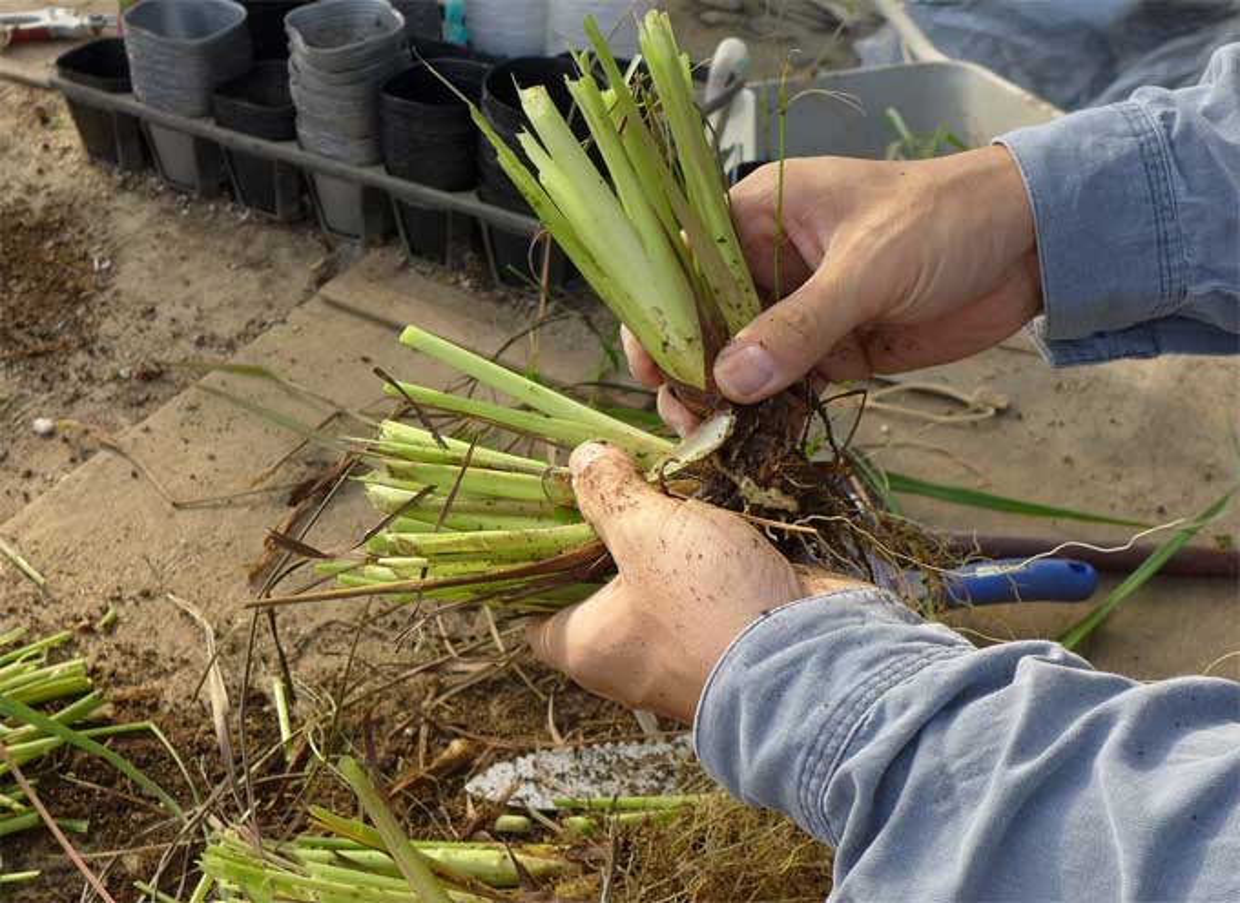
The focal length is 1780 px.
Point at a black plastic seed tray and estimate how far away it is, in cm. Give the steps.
Position in the image: (330, 172)
Endpoints: (53, 84), (527, 241)
Size in the image = √((527 - 53)² + (241 - 84)²) = 499 px
True size ≈ 41.5 cm
Distance from the camera = focal length × true size / size in the image = 1780 × 41.5 / 499 = 148.0 cm
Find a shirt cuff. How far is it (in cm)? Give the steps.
Position in the image: (806, 694)
Endpoints: (719, 781), (901, 602)
Size in the image = √((901 - 719)² + (781 - 602)²) = 255 px
True size ≈ 12.1 cm
Distance from the camera = focal length × true size / size in the image = 1780 × 12.1 / 255 = 84.5 cm
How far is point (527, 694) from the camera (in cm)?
112.7
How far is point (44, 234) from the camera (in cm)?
149.3
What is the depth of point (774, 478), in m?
1.000
